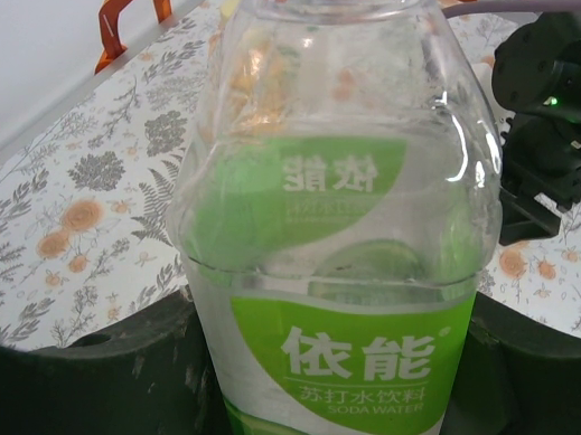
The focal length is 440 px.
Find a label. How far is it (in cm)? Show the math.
Pixel: (371, 372)
Opposite edges: (262, 366), (457, 366)
Apparent span = 457 - 262 = 195 px
Physical span ≈ 3.6 cm
Depth = focal length × physical span / apparent span = 440 × 3.6 / 195 = 8.1 cm
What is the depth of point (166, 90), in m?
0.587
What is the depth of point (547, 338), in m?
0.075
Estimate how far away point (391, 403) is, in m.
0.081
